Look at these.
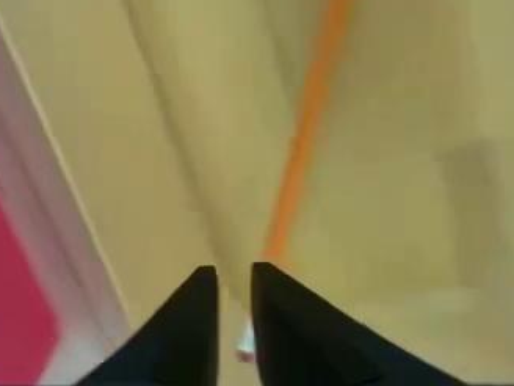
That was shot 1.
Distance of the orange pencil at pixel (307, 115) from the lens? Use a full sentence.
The distance from the camera to the orange pencil at pixel (307, 115) comes out to 196 mm.
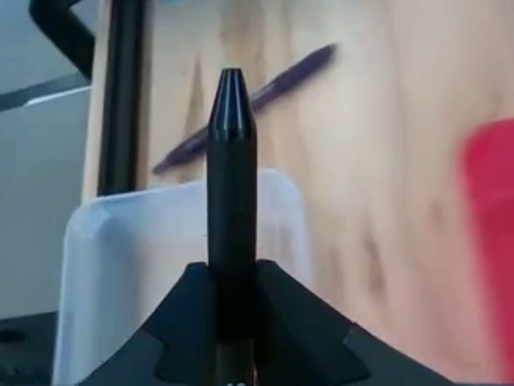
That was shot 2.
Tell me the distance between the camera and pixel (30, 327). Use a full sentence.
The camera sees pixel (30, 327) at a depth of 658 mm.
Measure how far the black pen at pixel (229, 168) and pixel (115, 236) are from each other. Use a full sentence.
A straight line from the black pen at pixel (229, 168) to pixel (115, 236) would be 211 mm long.
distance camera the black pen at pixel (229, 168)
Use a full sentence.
The black pen at pixel (229, 168) has a depth from the camera of 97 mm.
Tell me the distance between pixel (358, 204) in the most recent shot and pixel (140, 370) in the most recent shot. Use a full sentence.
A straight line from pixel (358, 204) in the most recent shot to pixel (140, 370) in the most recent shot would be 246 mm long.
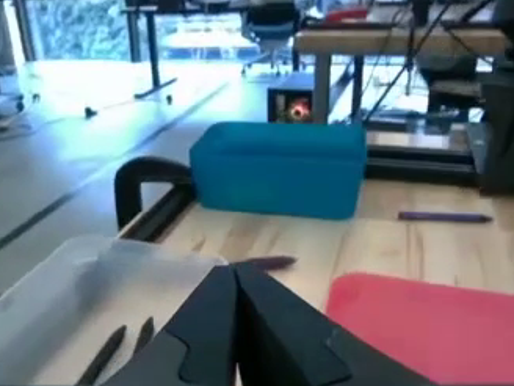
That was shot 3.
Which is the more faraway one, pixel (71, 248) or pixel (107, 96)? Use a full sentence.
Ranking pixel (71, 248) and pixel (107, 96) by depth, the farther comes out as pixel (107, 96).
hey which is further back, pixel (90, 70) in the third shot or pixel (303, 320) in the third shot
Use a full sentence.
In terms of distance to the camera, between pixel (90, 70) in the third shot and pixel (303, 320) in the third shot the larger belongs to pixel (90, 70) in the third shot.
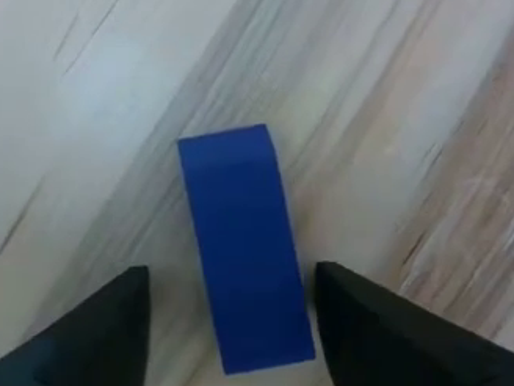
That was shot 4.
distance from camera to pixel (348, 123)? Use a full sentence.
The camera sees pixel (348, 123) at a depth of 108 mm.
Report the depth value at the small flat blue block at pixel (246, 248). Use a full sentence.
The camera is separated from the small flat blue block at pixel (246, 248) by 100 mm.
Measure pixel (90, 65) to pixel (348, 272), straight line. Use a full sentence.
The straight-line distance between pixel (90, 65) and pixel (348, 272) is 67 mm.
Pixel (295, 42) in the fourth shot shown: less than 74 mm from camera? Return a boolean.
false
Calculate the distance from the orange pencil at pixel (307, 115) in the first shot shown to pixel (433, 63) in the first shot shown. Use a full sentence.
The 3D distance between the orange pencil at pixel (307, 115) in the first shot shown and pixel (433, 63) in the first shot shown comes to 45 mm.
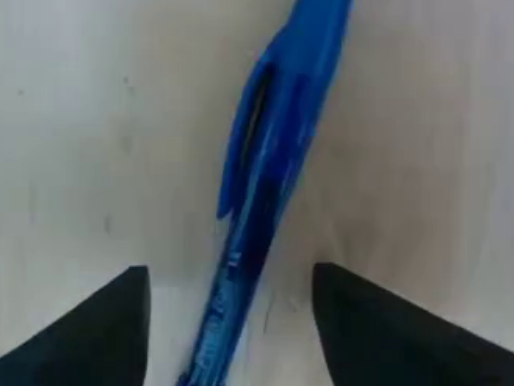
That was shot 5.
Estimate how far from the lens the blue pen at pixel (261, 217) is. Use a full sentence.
In this image, the depth of the blue pen at pixel (261, 217) is roughly 99 mm.
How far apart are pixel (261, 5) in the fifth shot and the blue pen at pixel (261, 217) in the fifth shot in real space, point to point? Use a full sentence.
The blue pen at pixel (261, 217) in the fifth shot lies at a distance from pixel (261, 5) in the fifth shot of about 39 mm.
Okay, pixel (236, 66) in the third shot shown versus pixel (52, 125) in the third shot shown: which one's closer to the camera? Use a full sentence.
Weighing pixel (236, 66) in the third shot shown against pixel (52, 125) in the third shot shown for camera distance, the nearer is pixel (52, 125) in the third shot shown.
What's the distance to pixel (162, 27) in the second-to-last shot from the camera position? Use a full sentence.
Pixel (162, 27) in the second-to-last shot sits 102 mm from the camera.
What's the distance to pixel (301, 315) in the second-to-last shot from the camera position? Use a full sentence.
The distance from the camera to pixel (301, 315) in the second-to-last shot is 102 mm.
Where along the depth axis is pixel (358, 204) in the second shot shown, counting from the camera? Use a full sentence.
Measured from the camera, pixel (358, 204) in the second shot shown is 296 mm away.
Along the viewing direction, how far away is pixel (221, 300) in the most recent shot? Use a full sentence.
Pixel (221, 300) in the most recent shot has a depth from the camera of 105 mm.
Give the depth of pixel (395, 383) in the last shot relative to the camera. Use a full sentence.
Seen from the camera, pixel (395, 383) in the last shot lies at a depth of 77 mm.
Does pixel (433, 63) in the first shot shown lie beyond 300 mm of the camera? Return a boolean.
false
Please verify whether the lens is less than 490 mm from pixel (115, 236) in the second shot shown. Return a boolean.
true
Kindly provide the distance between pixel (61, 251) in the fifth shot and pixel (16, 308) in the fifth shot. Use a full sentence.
The distance from pixel (61, 251) in the fifth shot to pixel (16, 308) in the fifth shot is 19 mm.
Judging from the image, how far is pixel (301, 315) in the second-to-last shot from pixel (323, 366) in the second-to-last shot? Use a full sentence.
In the real scene, pixel (301, 315) in the second-to-last shot and pixel (323, 366) in the second-to-last shot are separated by 16 mm, point to point.
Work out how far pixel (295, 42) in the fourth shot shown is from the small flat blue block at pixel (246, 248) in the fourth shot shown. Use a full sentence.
In the real scene, pixel (295, 42) in the fourth shot shown and the small flat blue block at pixel (246, 248) in the fourth shot shown are separated by 43 mm, point to point.
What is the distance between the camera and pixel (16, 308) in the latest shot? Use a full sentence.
The scene depth at pixel (16, 308) in the latest shot is 110 mm.
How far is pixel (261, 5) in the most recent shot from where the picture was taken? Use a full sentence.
The camera sees pixel (261, 5) in the most recent shot at a depth of 94 mm.
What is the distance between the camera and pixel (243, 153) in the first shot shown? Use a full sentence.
The camera is separated from pixel (243, 153) in the first shot shown by 205 mm.
